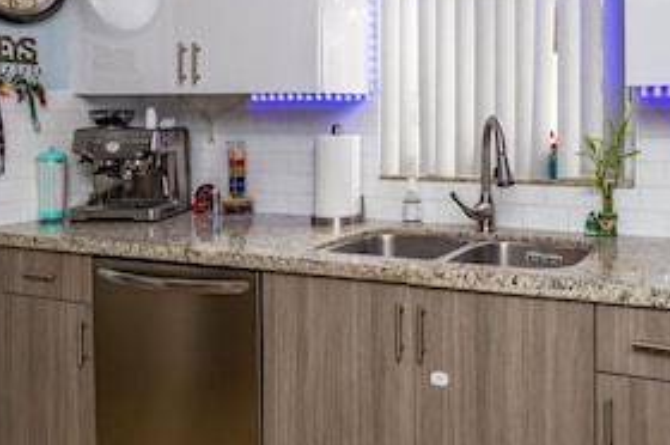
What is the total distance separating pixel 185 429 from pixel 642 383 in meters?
1.41

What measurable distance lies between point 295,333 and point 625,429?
0.94 m

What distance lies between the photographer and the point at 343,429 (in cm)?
219

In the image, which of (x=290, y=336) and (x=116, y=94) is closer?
(x=290, y=336)

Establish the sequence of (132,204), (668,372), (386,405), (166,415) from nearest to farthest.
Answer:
(668,372)
(386,405)
(166,415)
(132,204)

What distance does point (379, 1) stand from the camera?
284 centimetres

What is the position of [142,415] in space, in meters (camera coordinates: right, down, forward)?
(-0.58, 0.60, 2.57)

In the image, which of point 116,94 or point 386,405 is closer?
point 386,405

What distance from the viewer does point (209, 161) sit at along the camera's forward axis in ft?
10.8

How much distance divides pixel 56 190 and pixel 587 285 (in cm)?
211

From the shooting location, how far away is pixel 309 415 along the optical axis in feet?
7.35

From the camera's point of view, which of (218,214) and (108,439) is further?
(218,214)

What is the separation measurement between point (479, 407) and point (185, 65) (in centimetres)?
167

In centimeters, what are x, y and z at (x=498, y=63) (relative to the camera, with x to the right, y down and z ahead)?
(59, -57, 265)

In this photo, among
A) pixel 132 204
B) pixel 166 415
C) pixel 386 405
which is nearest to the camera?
pixel 386 405

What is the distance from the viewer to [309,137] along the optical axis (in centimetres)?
306

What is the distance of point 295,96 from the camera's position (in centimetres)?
294

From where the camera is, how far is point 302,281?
2.21 meters

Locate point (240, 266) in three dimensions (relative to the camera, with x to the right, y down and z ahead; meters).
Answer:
(-0.26, 0.12, 2.30)

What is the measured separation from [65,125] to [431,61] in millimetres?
1470

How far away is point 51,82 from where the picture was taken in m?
3.13

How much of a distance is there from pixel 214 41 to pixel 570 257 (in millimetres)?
1472

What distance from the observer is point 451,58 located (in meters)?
2.75
